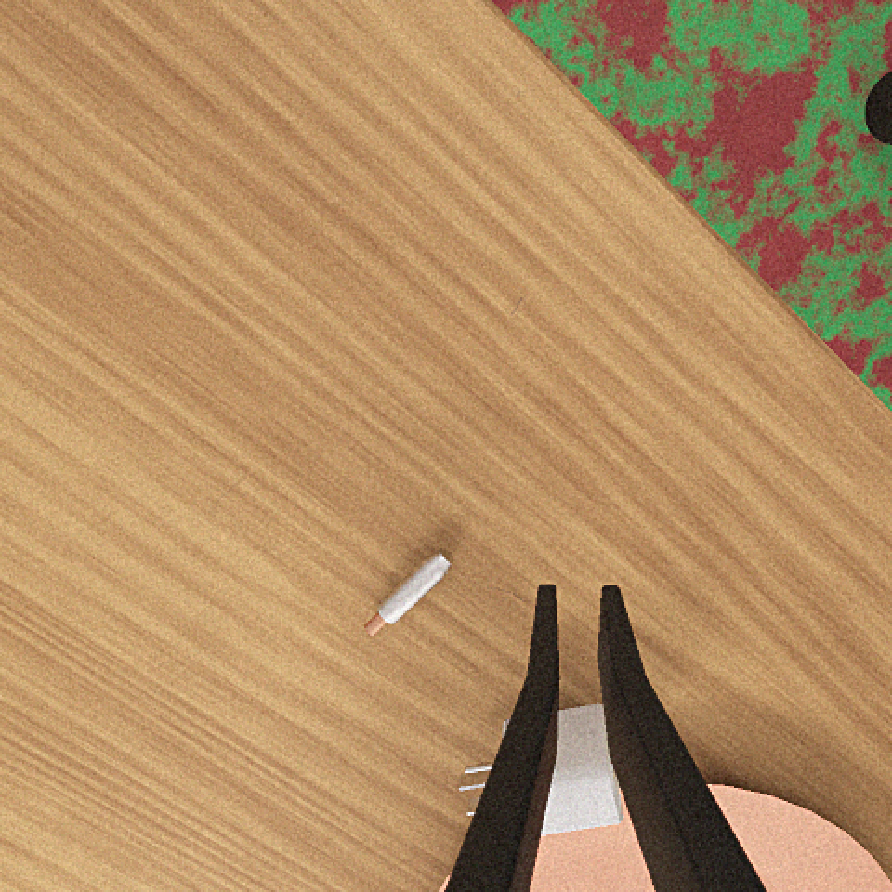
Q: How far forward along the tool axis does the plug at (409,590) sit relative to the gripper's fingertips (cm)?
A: Around 8.0 cm to go.
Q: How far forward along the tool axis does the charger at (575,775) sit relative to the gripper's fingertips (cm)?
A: Around 5.4 cm to go.
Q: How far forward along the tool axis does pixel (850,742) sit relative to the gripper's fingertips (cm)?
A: Around 9.0 cm to go.
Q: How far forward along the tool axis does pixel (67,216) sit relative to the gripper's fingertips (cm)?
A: Around 9.0 cm to go.
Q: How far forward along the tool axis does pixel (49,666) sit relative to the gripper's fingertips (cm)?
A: Around 8.8 cm to go.
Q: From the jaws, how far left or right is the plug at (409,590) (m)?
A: 0.055 m left, more or less.
